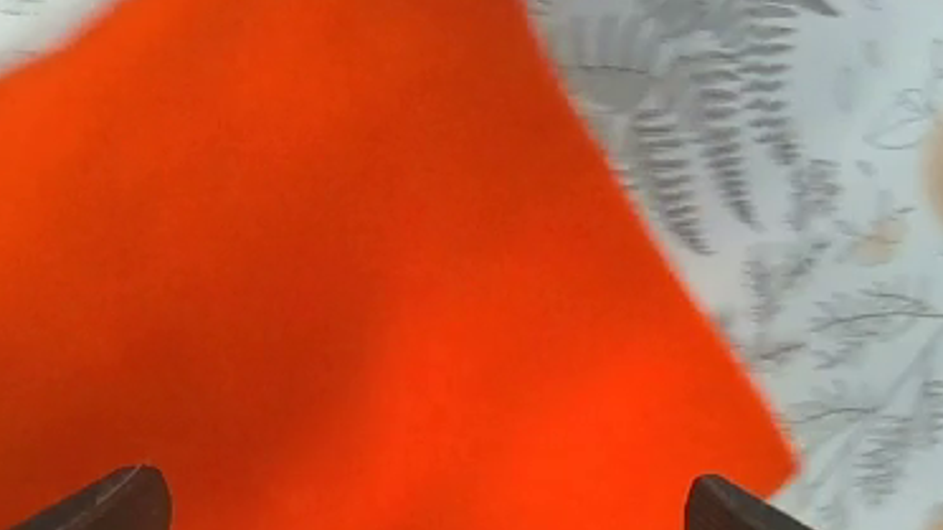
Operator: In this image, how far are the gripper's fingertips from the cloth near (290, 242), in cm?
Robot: 11.1
